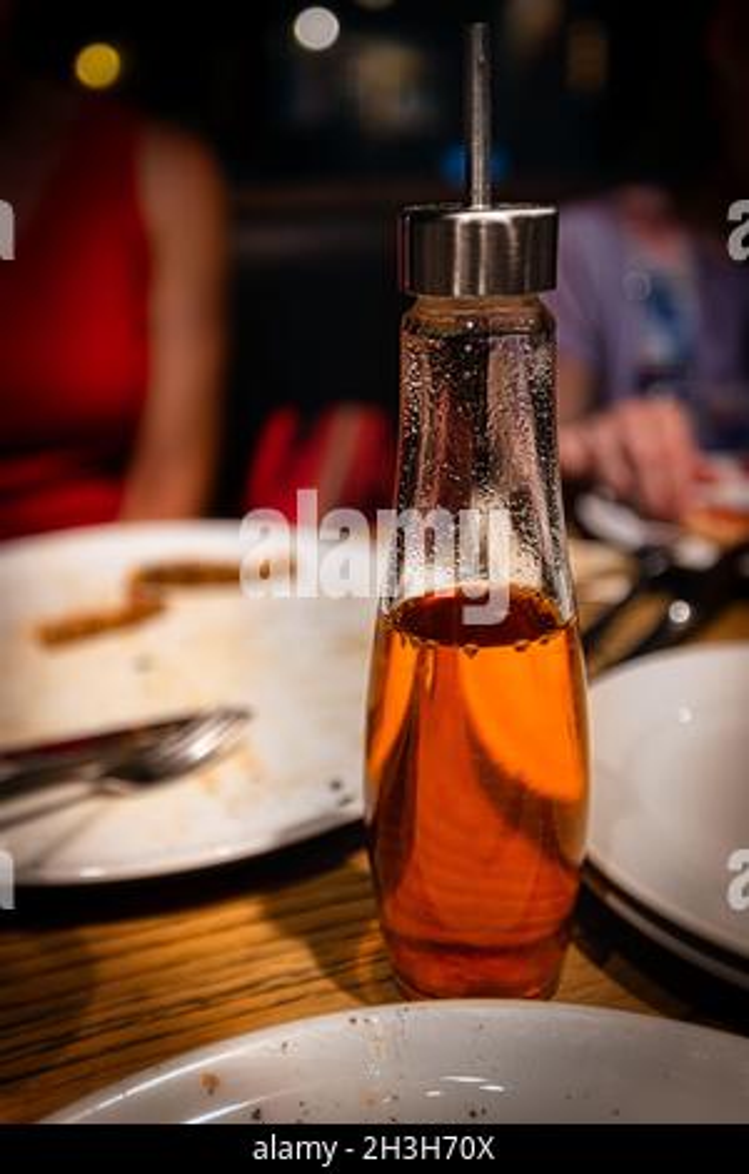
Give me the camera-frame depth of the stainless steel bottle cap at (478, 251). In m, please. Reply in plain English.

Looking through the camera, the stainless steel bottle cap at (478, 251) is about 0.542m away.

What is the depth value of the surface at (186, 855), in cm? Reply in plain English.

The surface at (186, 855) has a depth from the camera of 65.7cm.

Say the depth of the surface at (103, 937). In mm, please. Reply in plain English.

The surface at (103, 937) has a depth from the camera of 648mm.

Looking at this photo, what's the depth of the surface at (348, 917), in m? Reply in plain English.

The camera sees the surface at (348, 917) at a depth of 0.658m.

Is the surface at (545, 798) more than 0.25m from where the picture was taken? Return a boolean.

True

